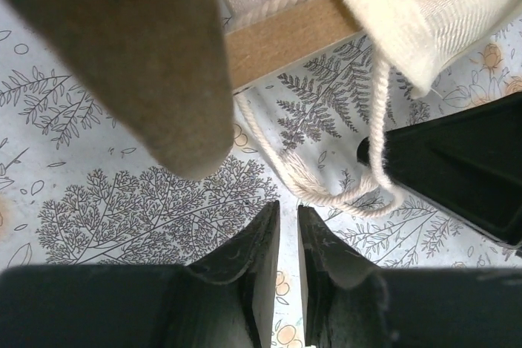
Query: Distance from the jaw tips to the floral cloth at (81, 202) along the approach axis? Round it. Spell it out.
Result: two centimetres
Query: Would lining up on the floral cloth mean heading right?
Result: no
